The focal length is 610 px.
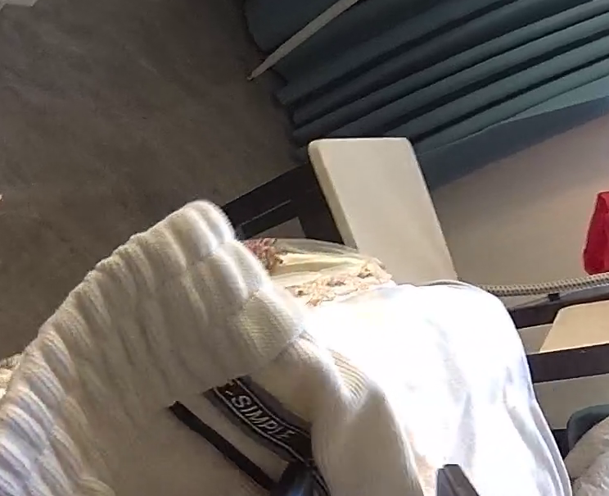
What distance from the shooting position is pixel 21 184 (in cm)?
102.0

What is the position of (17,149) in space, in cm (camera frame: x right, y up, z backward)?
(-53.4, 19.4, -103.2)

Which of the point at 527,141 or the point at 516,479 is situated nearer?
the point at 516,479

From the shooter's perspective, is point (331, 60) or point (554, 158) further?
point (331, 60)

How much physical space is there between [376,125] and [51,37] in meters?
0.880

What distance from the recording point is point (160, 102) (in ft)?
4.546

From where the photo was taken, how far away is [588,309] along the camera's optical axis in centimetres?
104.7

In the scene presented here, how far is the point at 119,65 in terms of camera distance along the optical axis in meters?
1.321

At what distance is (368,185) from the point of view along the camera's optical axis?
40.94 inches

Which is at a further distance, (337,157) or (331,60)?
(331,60)

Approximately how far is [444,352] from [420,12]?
4.476ft

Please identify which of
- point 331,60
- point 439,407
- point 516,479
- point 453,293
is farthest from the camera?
point 331,60

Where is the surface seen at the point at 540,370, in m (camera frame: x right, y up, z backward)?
(0.343, -0.174, -0.824)

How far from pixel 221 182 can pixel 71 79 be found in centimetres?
44.9

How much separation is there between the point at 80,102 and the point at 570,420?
129.4 centimetres

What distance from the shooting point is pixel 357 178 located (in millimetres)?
1015

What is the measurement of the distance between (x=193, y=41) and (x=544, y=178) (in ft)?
3.287

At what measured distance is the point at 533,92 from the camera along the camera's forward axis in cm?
140.7

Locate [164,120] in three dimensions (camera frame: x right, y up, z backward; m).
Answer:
(-0.330, 0.302, -1.378)

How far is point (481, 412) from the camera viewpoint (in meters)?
0.425

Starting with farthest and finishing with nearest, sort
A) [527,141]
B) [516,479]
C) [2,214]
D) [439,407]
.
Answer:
1. [527,141]
2. [2,214]
3. [516,479]
4. [439,407]

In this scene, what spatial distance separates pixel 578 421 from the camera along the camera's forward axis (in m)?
1.243

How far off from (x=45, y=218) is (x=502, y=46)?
1137mm
